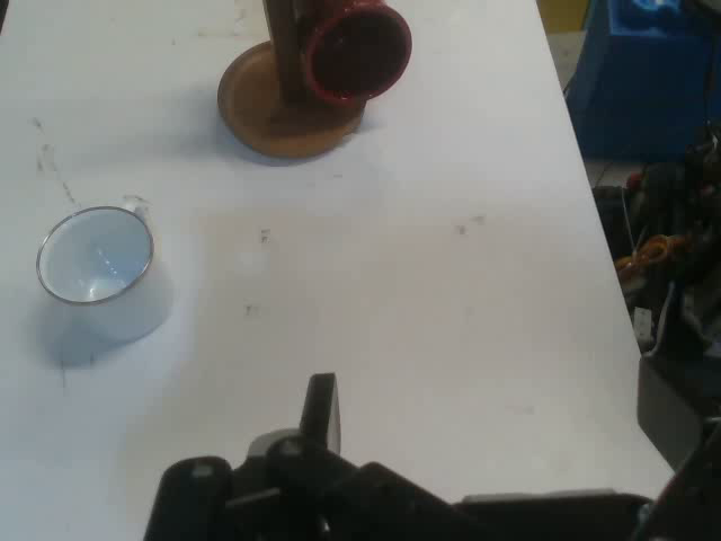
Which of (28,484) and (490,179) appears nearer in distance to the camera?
(28,484)

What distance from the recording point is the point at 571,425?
0.529 meters

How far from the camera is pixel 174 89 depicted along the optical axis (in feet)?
2.332

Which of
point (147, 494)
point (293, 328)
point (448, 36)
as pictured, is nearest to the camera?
point (147, 494)

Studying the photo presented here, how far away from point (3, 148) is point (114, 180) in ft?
0.409

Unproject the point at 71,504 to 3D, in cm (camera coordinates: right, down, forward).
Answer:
(-21.5, 17.5, 51.1)

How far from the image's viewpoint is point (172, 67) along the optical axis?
0.726 metres

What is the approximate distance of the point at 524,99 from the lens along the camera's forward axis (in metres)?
0.692

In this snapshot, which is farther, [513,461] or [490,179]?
[490,179]

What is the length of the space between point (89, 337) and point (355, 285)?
8.94 inches

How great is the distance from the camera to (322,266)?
602 millimetres

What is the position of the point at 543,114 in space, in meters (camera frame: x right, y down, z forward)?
(0.181, -0.154, 0.682)

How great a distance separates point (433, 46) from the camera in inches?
28.80

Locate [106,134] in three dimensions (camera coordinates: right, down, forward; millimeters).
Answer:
(-254, -134, 683)

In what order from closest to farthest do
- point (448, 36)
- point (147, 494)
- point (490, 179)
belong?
point (147, 494) < point (490, 179) < point (448, 36)

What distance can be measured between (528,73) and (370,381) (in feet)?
1.223

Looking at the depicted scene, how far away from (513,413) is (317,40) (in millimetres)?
345

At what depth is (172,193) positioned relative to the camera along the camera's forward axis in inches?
25.42

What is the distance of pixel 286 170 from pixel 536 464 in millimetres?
346

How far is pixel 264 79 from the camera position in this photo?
2.256 ft

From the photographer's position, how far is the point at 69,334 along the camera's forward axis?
57.8 cm

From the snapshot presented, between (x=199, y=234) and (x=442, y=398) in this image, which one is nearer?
(x=442, y=398)

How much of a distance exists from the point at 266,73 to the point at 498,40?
0.823 feet
